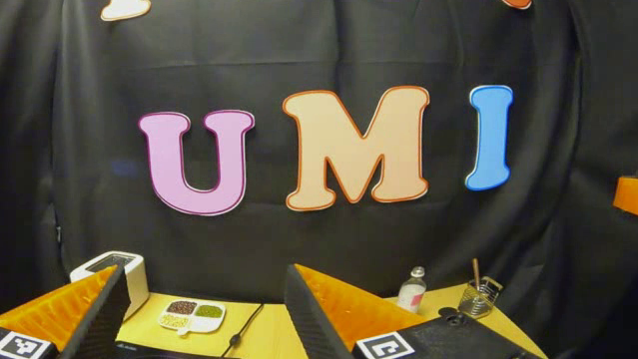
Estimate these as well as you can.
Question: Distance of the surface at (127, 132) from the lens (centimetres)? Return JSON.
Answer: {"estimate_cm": 71.3}

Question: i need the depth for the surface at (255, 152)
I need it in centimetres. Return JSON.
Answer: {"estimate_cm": 73.7}

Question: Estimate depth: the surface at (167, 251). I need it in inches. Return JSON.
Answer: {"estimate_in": 30.7}

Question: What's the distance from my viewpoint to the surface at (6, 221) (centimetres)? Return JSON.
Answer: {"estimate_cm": 54.2}

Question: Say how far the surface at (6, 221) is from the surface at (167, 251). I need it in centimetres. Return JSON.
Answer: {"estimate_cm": 47.3}

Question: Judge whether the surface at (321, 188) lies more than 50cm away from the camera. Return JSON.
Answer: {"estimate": true}

